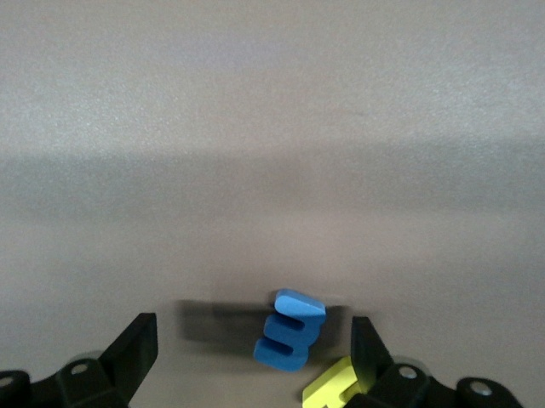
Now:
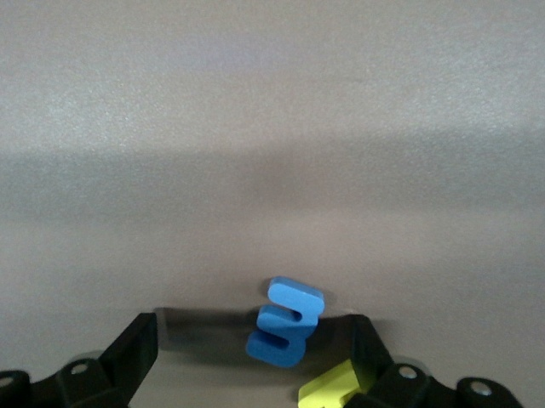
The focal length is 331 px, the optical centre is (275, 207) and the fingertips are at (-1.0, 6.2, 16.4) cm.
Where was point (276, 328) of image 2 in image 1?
[281, 337]
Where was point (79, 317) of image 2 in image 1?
[82, 310]
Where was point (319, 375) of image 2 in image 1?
[321, 373]
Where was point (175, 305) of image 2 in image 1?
[181, 299]
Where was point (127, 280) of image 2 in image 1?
[132, 274]
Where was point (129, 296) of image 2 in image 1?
[134, 289]
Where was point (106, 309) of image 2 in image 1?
[109, 303]
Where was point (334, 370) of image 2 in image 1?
[335, 366]
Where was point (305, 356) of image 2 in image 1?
[308, 360]
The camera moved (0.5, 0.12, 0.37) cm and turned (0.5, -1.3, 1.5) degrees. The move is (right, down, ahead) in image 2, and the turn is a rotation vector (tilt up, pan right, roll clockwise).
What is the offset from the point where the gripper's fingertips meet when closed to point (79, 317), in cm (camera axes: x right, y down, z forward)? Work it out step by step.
Same point in image 1: (82, 310)
Lens distortion: small
Without the rotation = (82, 310) rotated by (-0.5, 1.3, -1.5) degrees = (94, 317)
Parallax in x = 94 - 79 = 15 px
Pixels from centre = 94 - 275 = -181 px
Depth = (focal length · move right - pixels from centre · move ahead) / parallax = (331 · 0.5 - (-181) · 0.37) / 15 = (165.5 - (-66.97)) / 15 = 232.47 / 15 = 15.5 cm
Right of the camera = (x - centre x) · depth / focal length = (79 - 275) · 15.5 / 331 = -9.2 cm
Down from the camera = (y - centre y) · depth / focal length = (317 - 207) · 15.5 / 331 = 5.2 cm
Offset = (right, down, depth) - fingertips = (-9.2, 5.2, 15.5) - (-1.0, 6.2, 16.4) = (-8.2, -1.0, -0.9) cm
Would closing now pinch that exact spot? no
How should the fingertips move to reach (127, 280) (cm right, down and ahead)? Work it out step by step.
Same point in image 1: (132, 274)
Lens distortion: small
Without the rotation = (132, 274) rotated by (-0.5, 1.3, -1.5) degrees = (142, 280)
Parallax in x = 142 - 127 = 15 px
Pixels from centre = 142 - 275 = -133 px
Depth = (focal length · move right - pixels from centre · move ahead) / parallax = (331 · 0.5 - (-133) · 0.37) / 15 = (165.5 - (-49.21)) / 15 = 214.71 / 15 = 14.3 cm
Right of the camera = (x - centre x) · depth / focal length = (127 - 275) · 14.3 / 331 = -6.4 cm
Down from the camera = (y - centre y) · depth / focal length = (280 - 207) · 14.3 / 331 = 3.2 cm
Offset = (right, down, depth) - fingertips = (-6.4, 3.2, 14.3) - (-1.0, 6.2, 16.4) = (-5.4, -3.0, -2.1) cm
Would closing now pinch that exact spot? no
